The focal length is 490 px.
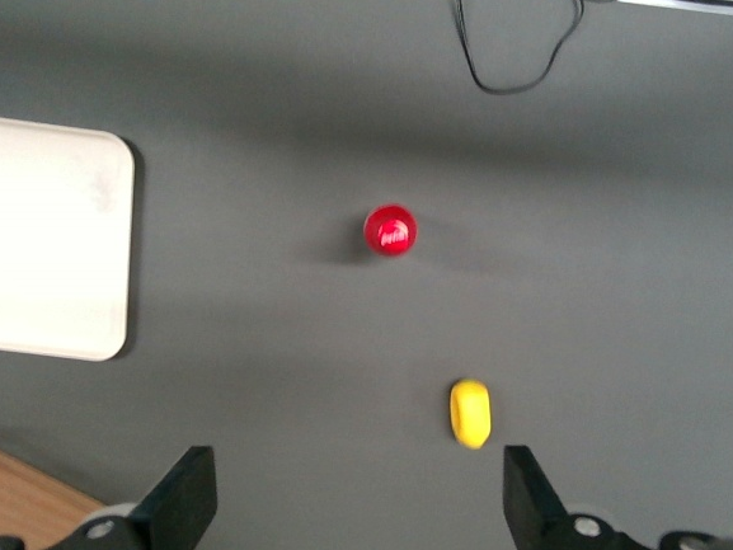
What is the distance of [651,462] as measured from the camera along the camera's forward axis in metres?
0.618

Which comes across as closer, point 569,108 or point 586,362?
point 569,108

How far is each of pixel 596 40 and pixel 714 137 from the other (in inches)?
7.25

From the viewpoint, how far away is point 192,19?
0.549 metres

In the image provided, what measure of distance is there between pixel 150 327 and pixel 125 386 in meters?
0.084

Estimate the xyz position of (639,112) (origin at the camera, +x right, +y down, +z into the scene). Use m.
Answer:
(0.319, -0.190, 0.560)

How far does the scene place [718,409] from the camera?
0.609 meters

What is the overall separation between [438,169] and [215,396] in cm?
38.7

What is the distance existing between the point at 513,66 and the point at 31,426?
2.379 ft

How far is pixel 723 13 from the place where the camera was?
54.6 centimetres

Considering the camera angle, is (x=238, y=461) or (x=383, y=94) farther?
(x=238, y=461)

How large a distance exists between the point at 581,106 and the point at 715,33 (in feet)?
0.567

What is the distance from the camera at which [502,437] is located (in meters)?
0.614

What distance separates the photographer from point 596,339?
0.596 m

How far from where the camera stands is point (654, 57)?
1.812 feet

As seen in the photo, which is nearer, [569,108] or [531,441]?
[569,108]

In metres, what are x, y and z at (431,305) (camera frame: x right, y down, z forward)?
(0.079, 0.037, 0.591)

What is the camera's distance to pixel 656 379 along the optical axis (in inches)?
23.75

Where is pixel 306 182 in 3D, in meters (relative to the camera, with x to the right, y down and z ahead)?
(-0.069, -0.107, 0.572)

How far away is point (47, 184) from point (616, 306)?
2.264 feet

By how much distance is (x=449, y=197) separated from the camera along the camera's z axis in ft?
1.883
